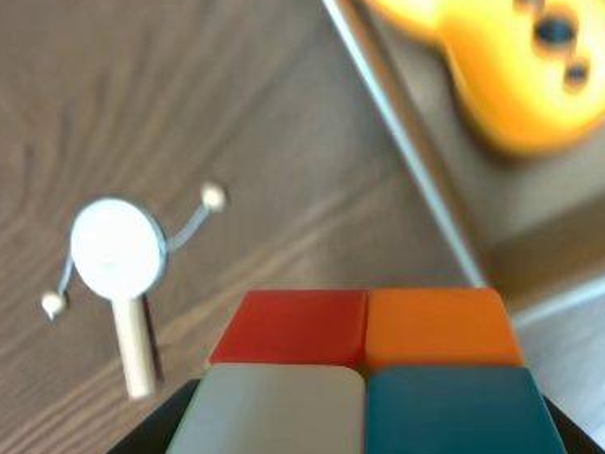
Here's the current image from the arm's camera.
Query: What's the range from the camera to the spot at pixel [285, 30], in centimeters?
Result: 24.8 centimeters
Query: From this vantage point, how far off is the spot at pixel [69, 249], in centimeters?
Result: 30.7 centimeters
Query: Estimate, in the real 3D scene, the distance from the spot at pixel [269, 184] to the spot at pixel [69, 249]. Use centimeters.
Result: 12.3 centimeters
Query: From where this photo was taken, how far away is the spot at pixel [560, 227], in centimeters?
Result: 22.4 centimeters
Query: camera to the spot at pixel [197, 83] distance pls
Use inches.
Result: 10.5 inches
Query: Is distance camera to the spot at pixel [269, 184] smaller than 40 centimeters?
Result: yes
